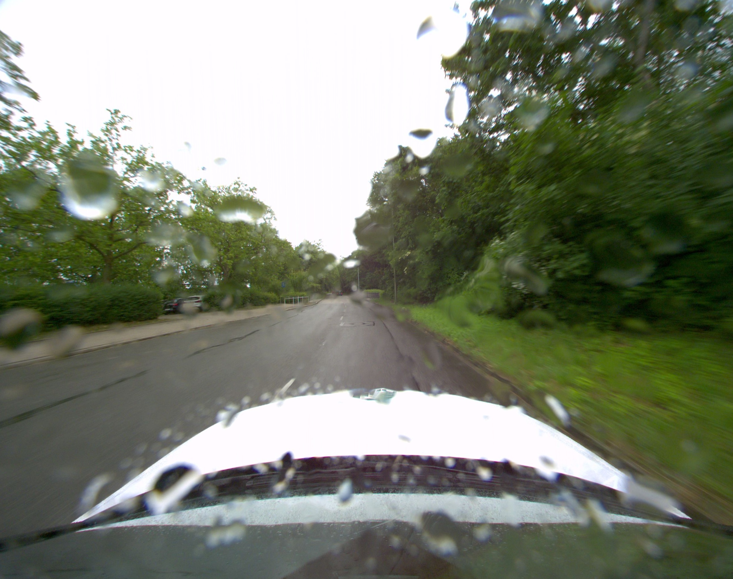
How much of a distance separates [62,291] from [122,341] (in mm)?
4835

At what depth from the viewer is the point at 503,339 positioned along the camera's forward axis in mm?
6006

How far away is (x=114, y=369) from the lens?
6.03 metres

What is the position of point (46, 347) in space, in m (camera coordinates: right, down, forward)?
(-10.53, 1.92, 8.88)

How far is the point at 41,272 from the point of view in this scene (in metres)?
20.9

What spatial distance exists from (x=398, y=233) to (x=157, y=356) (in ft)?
65.1

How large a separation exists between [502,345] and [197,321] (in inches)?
662

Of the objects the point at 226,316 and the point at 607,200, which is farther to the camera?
the point at 226,316

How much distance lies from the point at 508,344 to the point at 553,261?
207 cm

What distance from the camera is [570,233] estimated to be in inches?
259

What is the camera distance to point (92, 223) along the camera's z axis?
14779mm

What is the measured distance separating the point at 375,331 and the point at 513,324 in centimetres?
472

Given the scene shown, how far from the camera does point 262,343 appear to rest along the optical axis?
8331mm

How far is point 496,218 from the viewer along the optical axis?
662 cm

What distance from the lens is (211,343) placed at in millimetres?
8710

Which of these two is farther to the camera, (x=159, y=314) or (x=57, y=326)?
(x=159, y=314)

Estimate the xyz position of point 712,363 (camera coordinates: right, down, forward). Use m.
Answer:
(4.24, 0.93, 3.41)

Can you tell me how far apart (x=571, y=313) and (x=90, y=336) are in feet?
55.5

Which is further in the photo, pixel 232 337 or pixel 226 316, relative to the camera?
pixel 226 316

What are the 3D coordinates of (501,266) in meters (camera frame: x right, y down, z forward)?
(4.02, -0.65, 8.51)

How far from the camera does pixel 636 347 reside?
4132 millimetres

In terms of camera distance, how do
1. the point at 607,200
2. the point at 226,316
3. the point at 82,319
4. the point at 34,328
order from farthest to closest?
the point at 226,316 → the point at 82,319 → the point at 34,328 → the point at 607,200

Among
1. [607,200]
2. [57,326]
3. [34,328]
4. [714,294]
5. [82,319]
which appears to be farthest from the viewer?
[82,319]
